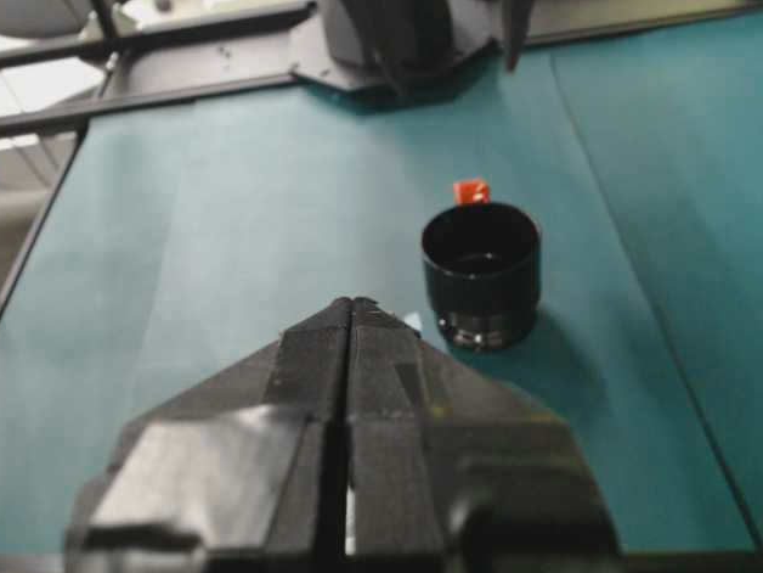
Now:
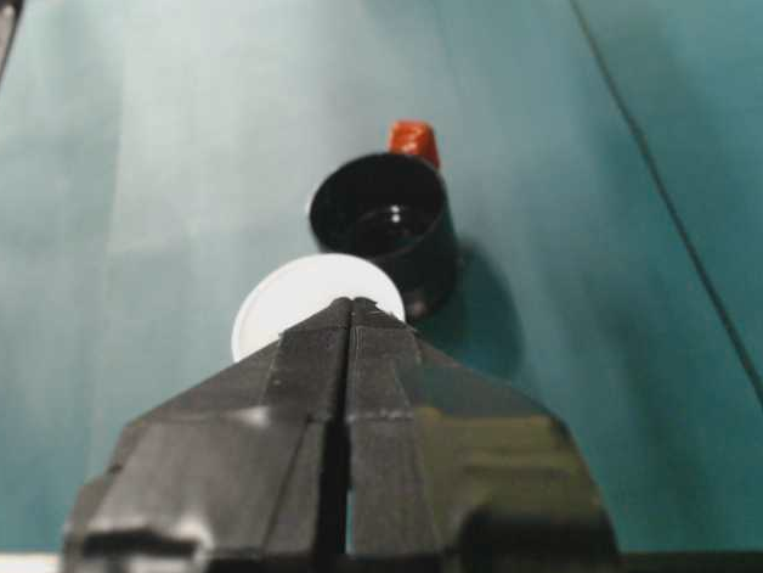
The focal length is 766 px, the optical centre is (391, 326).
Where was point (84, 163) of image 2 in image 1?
[124, 282]
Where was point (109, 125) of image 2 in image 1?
[154, 249]
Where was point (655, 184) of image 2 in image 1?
[676, 355]
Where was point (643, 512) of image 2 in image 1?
out of view
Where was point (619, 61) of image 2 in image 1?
[643, 238]
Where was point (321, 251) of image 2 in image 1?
hidden
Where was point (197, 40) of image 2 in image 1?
[246, 181]
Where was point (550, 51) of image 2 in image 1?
[579, 223]
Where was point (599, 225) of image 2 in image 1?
[621, 390]
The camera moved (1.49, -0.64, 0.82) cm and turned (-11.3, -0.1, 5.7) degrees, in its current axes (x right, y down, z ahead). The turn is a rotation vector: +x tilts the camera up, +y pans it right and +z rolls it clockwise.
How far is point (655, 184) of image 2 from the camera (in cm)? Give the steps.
Match in image 1: (676, 355)
Lens distortion: small
Corrected for the turn = (676, 355) rotated by (11.3, 0.1, -5.7) degrees = (676, 174)
Parallax in x = 676 - 655 = 21 px
Pixels from centre = 676 - 391 = 285 px
Depth = (focal length * move right - pixels from centre * move ahead) / parallax = (766 * 1.49 - 285 * 0.82) / 21 = (1141.34 - 233.7) / 21 = 907.64 / 21 = 43.2 cm
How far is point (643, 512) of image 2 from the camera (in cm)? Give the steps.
Match in image 1: out of view, so can't triangulate
Depth by eye ≈ 33.4 cm
